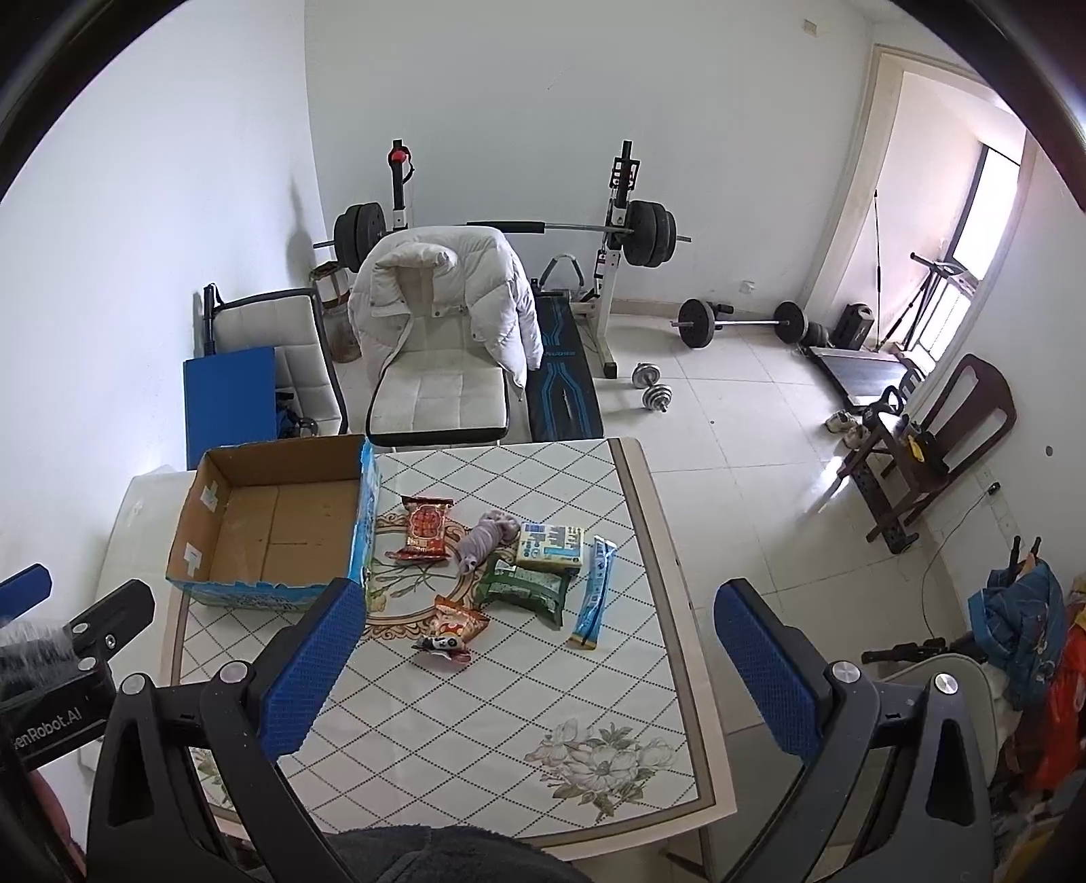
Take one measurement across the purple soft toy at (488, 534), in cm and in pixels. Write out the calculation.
Physical size ≈ 10.0 cm
Edge pixels: (457, 558), (512, 516)
Apparent size = √((512 − 457)² + (558 − 516)²) = 69 px
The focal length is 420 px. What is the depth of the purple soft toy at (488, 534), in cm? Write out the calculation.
Distance from the camera = focal length × physical size ÷ apparent size = 420 × 10.0 ÷ 69 = 60.9 cm
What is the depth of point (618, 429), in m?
1.75
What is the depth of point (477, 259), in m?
1.14
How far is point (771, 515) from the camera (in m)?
1.51
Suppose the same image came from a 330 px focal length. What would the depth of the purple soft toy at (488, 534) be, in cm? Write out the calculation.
Distance from the camera = focal length × physical size ÷ apparent size = 330 × 10.0 ÷ 69 = 47.8 cm
